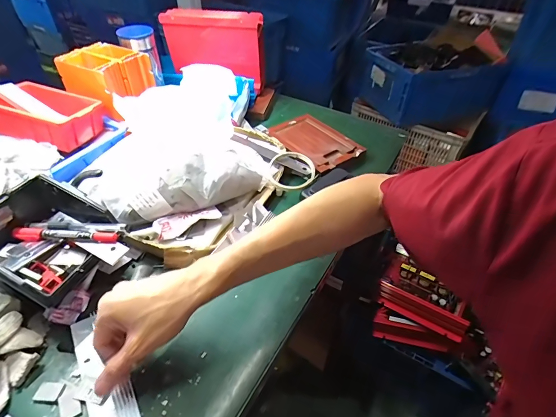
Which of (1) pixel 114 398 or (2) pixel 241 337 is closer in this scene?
(1) pixel 114 398

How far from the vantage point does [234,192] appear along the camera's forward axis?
0.526 m

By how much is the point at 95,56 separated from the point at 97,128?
12.0cm

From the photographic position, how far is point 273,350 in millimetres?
383

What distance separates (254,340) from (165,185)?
242 mm

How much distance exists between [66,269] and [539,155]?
478mm

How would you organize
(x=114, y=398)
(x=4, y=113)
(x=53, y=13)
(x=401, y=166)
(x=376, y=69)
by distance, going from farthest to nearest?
1. (x=53, y=13)
2. (x=401, y=166)
3. (x=376, y=69)
4. (x=4, y=113)
5. (x=114, y=398)

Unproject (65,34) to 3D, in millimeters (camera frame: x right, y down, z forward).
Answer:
(-1327, -1090, 2113)

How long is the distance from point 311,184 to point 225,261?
0.928 feet

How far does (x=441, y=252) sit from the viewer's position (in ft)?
0.955

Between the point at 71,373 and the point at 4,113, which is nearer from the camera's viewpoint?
the point at 71,373

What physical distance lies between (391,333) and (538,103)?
54.05 inches

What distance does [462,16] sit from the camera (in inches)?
73.46

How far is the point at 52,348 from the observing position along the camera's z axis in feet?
1.241

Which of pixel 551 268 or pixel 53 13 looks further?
pixel 53 13

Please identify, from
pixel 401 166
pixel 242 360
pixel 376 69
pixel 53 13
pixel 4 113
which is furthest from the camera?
pixel 53 13

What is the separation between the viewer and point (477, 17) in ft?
6.040

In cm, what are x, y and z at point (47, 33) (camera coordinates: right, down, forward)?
(-146.3, -110.7, 214.1)

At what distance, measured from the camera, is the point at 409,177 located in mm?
348

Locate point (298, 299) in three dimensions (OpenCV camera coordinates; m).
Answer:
(0.026, 0.117, 0.432)

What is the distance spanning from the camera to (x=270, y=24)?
1.462m

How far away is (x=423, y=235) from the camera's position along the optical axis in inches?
11.99

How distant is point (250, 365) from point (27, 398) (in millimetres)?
224
